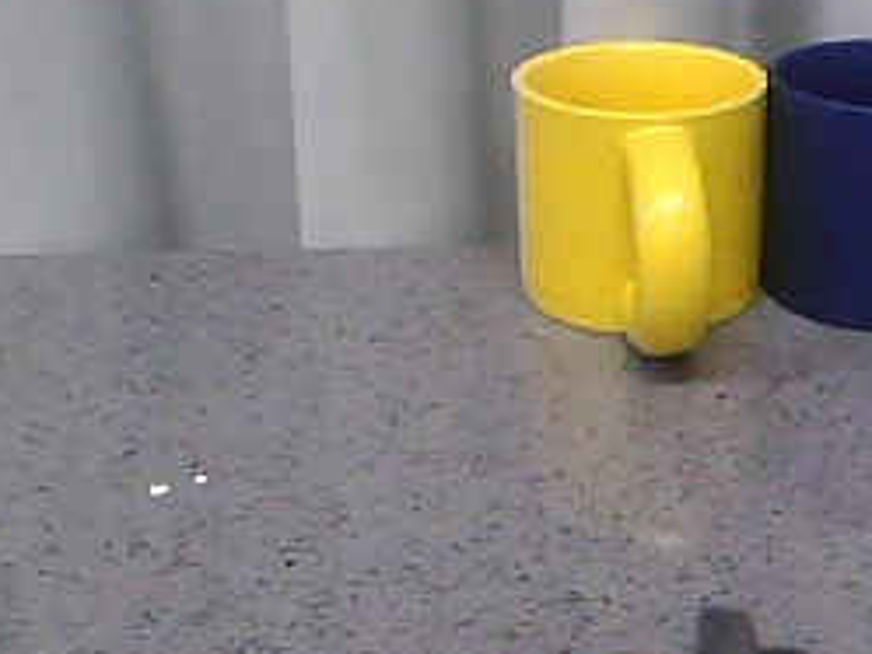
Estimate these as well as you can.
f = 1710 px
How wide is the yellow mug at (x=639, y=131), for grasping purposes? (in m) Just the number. 0.085
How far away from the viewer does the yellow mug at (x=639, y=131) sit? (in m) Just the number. 0.564
